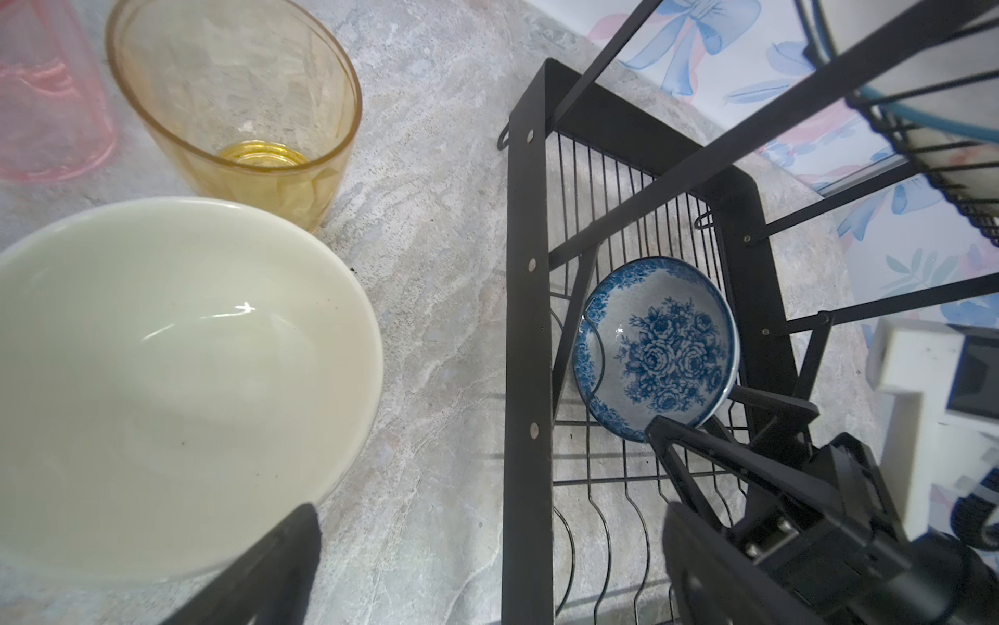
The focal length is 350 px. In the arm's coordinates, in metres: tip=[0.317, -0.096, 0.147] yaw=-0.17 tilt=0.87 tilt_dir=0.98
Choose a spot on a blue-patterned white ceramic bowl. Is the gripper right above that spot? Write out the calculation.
Blue-patterned white ceramic bowl: pixel (657, 313)
Where the gripper would land: (389, 478)
Error right in the image ≈ 0.168 m
Error up in the image ≈ 0.099 m
Image right, in the arm's axes = (cos(yaw), sin(yaw)) = (cos(-0.17), sin(-0.17)) = (0.986, -0.169)
Image up, in the arm's axes = (-sin(yaw), cos(yaw)) = (0.169, 0.986)
Move = error right × image right + error up × image up = 0.168 × (0.986, -0.169) + 0.099 × (0.169, 0.986) = (0.182, 0.069) m
Target = tip + move = (0.317, -0.096) + (0.182, 0.069) = (0.499, -0.027) m
Length of the move = √(0.182² + 0.069²) = 0.195 m
Lined up (within 0.02 m)? 0.195 ≥ 0.02, so no
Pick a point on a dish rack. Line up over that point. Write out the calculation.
Dish rack: pixel (647, 194)
Where the gripper would land: (389, 478)
Error right in the image ≈ 0.074 m
Error up in the image ≈ 0.114 m
Image right, in the arm's axes = (cos(yaw), sin(yaw)) = (cos(-0.17), sin(-0.17)) = (0.986, -0.169)
Image up, in the arm's axes = (-sin(yaw), cos(yaw)) = (0.169, 0.986)
Move = error right × image right + error up × image up = 0.074 × (0.986, -0.169) + 0.114 × (0.169, 0.986) = (0.092, 0.100) m
Target = tip + move = (0.317, -0.096) + (0.092, 0.100) = (0.409, 0.004) m
Length of the move = √(0.092² + 0.100²) = 0.136 m
Lined up to begin with (within 0.02 m)? 0.136 ≥ 0.02, so no
